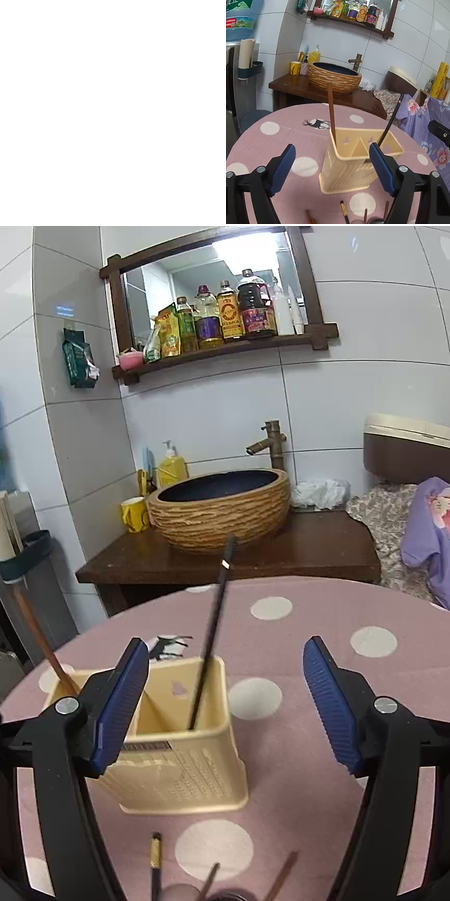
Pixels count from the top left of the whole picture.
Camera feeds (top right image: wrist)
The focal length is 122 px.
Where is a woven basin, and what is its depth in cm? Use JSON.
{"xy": [334, 79], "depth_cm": 68.2}
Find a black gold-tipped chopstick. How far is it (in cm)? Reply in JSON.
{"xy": [346, 216], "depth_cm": 19.5}
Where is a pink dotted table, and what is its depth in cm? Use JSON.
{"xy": [304, 166], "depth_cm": 29.6}
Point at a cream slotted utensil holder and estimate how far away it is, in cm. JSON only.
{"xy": [352, 170], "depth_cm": 19.0}
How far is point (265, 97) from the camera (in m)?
0.831
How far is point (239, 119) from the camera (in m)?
0.675
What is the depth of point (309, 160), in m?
0.318
